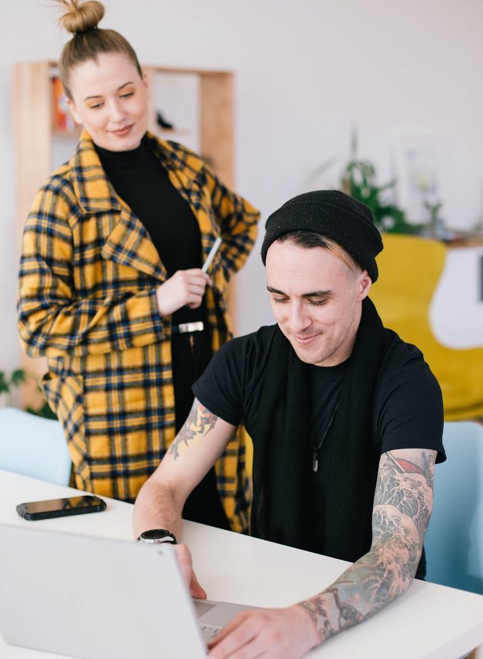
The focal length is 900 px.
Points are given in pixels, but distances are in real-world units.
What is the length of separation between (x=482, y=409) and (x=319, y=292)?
2985 millimetres

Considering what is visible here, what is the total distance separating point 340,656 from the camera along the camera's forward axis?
1194mm

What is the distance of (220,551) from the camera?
5.18 feet

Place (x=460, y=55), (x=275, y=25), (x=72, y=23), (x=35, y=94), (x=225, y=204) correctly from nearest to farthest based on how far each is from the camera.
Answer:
1. (x=72, y=23)
2. (x=225, y=204)
3. (x=35, y=94)
4. (x=275, y=25)
5. (x=460, y=55)

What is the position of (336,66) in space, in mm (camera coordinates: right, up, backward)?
(560, 1550, -5311)

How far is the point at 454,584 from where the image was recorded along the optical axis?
179cm

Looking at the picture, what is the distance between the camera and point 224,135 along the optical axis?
445 centimetres

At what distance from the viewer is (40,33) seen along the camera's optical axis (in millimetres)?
4083

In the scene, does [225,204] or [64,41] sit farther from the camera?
[64,41]

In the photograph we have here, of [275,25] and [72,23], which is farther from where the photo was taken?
[275,25]

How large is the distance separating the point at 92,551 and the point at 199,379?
2.47 feet

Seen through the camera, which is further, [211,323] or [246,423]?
[211,323]

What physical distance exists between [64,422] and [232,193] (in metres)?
0.82

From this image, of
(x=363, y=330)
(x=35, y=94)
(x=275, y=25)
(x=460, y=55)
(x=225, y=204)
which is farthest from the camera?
(x=460, y=55)

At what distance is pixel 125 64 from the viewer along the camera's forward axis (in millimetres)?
2100

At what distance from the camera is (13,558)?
113cm

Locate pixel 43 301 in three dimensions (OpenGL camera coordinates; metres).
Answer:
(-0.46, 0.06, -2.09)

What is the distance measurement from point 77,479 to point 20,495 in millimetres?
318

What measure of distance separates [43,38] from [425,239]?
227cm

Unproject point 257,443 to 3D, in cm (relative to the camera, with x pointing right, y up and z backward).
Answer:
(3, -22, -173)

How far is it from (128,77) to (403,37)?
399cm

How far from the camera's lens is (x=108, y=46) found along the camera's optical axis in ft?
6.82

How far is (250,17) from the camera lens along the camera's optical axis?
15.9 feet
